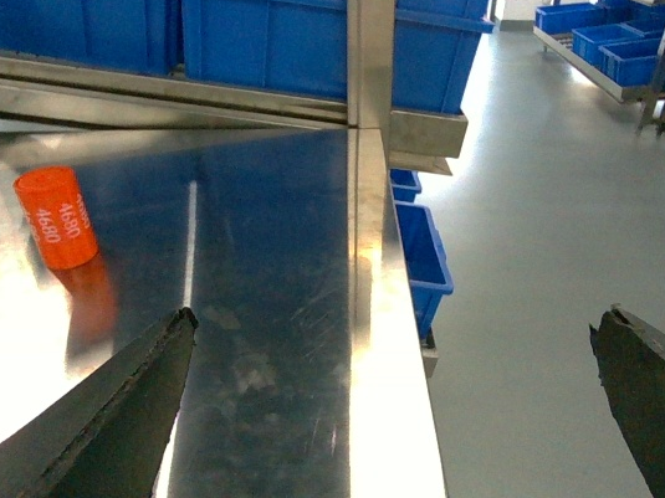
- From where this photo was taken, how far away is the capacitor? Use centimeters.
- Roughly 42.9 centimetres.
